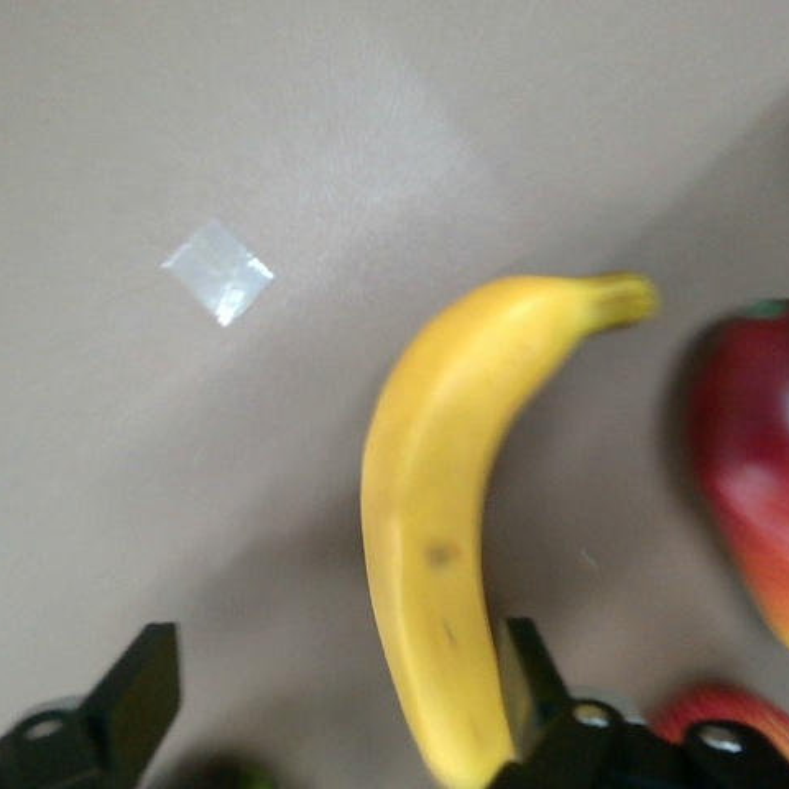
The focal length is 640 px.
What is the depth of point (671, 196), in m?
0.212
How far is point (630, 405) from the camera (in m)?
0.223
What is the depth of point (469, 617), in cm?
19.1
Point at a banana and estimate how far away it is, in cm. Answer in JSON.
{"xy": [456, 390], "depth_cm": 18.3}
